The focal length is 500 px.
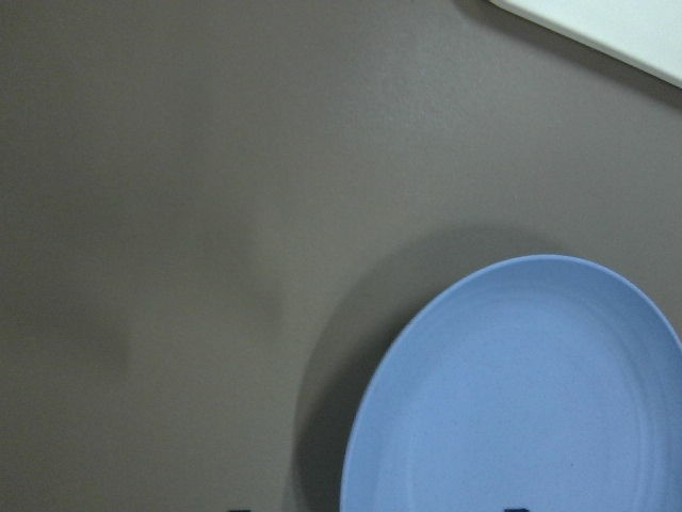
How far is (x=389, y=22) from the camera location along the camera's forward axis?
0.241 meters

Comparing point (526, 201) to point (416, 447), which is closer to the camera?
point (416, 447)

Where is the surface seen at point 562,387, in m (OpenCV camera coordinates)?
(0.120, 0.070, 0.269)

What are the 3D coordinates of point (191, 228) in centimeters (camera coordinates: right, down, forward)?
(-6.4, -1.3, 21.0)

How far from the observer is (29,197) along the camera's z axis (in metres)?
0.191

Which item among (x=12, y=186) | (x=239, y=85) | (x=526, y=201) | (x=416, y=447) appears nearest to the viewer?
(x=12, y=186)

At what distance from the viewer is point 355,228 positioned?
23.4 cm

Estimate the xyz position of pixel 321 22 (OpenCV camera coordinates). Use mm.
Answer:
(-9, -110, 230)

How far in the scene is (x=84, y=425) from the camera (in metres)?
0.195

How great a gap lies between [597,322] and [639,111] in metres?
0.129

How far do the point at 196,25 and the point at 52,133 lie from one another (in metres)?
0.075

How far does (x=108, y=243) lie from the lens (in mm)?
199

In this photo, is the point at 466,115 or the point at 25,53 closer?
the point at 25,53

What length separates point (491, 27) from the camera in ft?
0.855

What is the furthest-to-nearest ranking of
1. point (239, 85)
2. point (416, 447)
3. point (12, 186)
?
point (416, 447)
point (239, 85)
point (12, 186)

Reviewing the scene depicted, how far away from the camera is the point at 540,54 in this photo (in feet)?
0.887

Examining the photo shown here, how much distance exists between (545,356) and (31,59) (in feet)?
0.899

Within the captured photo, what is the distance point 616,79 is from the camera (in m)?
0.288

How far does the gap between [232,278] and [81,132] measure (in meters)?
0.083

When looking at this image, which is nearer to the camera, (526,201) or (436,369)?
(436,369)

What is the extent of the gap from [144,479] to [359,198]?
0.152 meters

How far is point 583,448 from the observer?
0.273 m

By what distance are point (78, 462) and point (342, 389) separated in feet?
0.366
